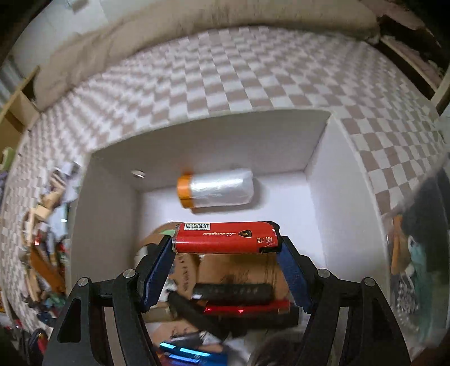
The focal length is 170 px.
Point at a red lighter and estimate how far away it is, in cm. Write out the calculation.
Pixel: (256, 236)
Opposite edges: (172, 239), (280, 236)
Size in pixels = sqrt((280 - 172)^2 + (239 - 236)^2) = 108 px
Physical size: about 6.9 cm
Distance from the camera = focal length * physical size / size in pixels = 170 * 6.9 / 108 = 10.9 cm
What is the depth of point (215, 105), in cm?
28.5
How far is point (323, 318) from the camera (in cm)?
4.6
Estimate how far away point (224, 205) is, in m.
0.206
